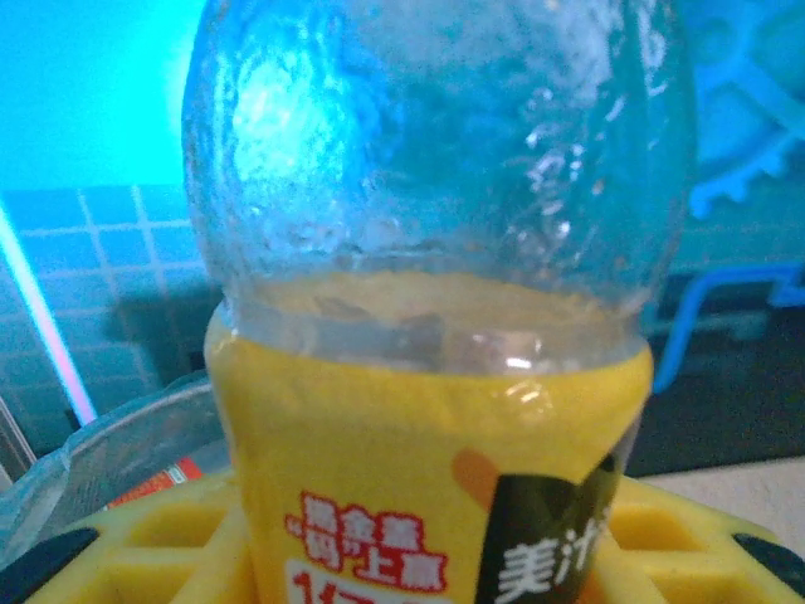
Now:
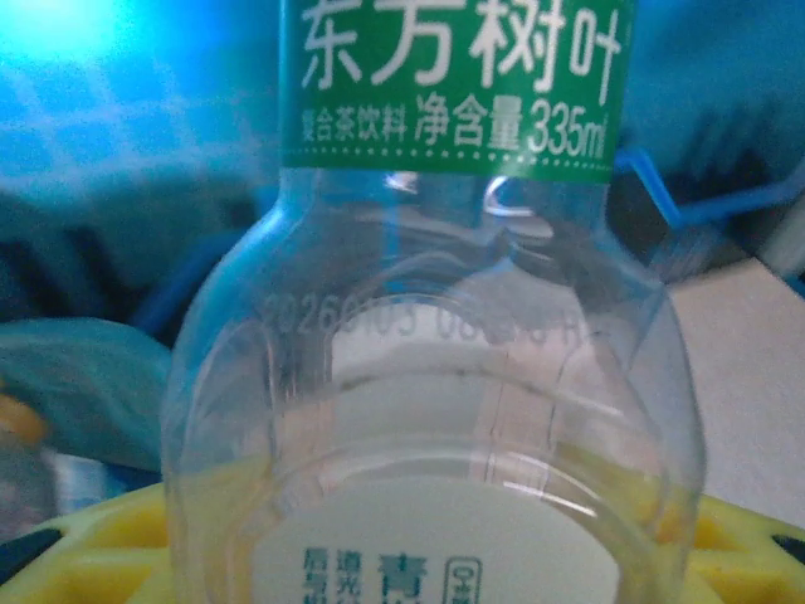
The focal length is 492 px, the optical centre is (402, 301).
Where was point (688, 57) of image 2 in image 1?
out of view
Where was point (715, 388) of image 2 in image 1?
out of view
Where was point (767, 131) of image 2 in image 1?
out of view
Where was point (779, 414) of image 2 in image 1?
out of view
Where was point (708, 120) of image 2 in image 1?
out of view
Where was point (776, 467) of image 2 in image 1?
out of view
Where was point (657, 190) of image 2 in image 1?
out of view
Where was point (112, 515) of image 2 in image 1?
on the gripper
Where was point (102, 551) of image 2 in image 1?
on the gripper
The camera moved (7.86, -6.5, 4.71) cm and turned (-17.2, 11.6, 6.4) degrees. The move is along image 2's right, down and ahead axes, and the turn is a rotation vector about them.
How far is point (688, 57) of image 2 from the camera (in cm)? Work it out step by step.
Match in image 1: out of view, so can't triangulate
Depth ≈ 43.2 cm
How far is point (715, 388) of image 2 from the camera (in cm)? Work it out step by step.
Match in image 1: out of view, so can't triangulate
Depth ≈ 62.2 cm
